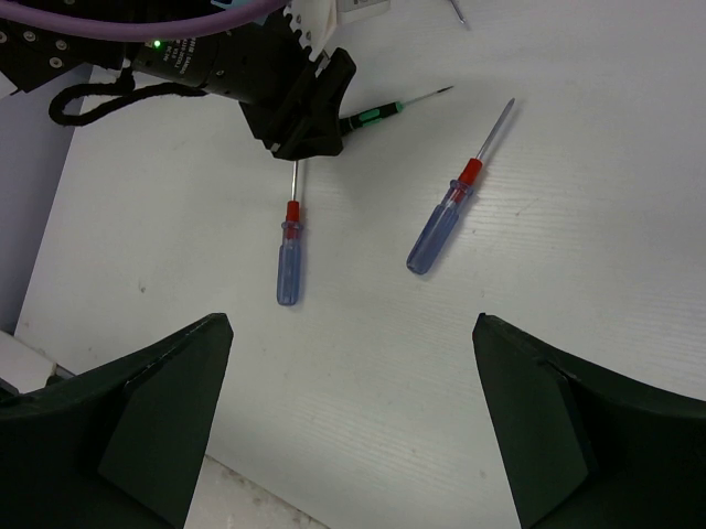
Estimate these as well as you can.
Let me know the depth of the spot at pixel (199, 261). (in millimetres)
497 mm or so.
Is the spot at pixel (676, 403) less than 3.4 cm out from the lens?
no
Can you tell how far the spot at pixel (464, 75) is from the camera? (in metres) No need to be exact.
The camera is 0.38 m from the spot at pixel (464, 75).
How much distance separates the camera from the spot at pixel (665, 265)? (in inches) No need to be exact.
11 in.
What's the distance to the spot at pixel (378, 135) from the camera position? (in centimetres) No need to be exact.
41 cm or so.
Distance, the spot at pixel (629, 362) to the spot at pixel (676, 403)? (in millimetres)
Somewhere around 251 mm.
